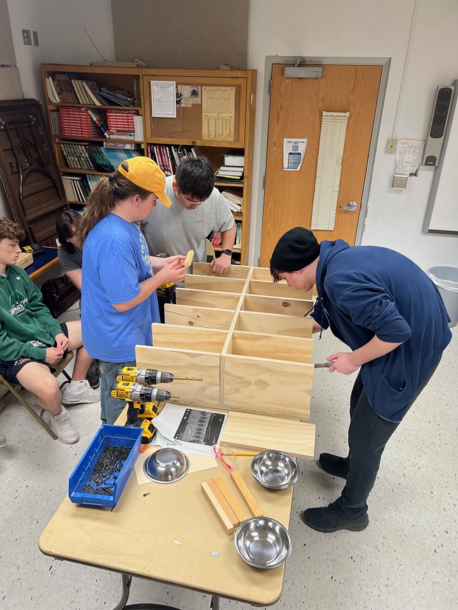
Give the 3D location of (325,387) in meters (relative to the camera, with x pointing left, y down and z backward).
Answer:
(-0.73, 0.63, -3.08)

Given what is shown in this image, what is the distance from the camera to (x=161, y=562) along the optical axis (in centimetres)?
111

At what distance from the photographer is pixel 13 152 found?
3.49 meters

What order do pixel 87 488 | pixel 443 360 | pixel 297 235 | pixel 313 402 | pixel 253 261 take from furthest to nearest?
1. pixel 253 261
2. pixel 443 360
3. pixel 313 402
4. pixel 297 235
5. pixel 87 488

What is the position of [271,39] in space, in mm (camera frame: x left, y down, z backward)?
(-372, -2349, -3572)

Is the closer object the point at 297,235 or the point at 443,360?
the point at 297,235

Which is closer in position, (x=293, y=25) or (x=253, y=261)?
(x=293, y=25)

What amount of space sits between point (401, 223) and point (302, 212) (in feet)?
3.18

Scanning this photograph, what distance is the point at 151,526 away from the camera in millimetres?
1210

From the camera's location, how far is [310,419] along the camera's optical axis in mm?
2760

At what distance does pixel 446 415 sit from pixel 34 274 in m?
3.12

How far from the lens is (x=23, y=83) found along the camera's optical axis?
3.72m

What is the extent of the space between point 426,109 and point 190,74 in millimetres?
2094

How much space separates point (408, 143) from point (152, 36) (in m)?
2.55

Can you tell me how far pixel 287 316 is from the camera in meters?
1.94

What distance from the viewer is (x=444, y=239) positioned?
3.99 meters

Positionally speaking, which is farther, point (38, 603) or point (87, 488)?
point (38, 603)

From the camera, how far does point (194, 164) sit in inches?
80.2

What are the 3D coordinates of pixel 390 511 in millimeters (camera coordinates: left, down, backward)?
(-858, 1095, -2141)

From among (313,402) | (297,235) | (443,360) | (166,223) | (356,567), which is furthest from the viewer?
(443,360)

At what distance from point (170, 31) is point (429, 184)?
2.78m

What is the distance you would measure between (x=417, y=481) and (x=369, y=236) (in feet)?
8.23

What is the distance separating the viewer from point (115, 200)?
1.66 metres
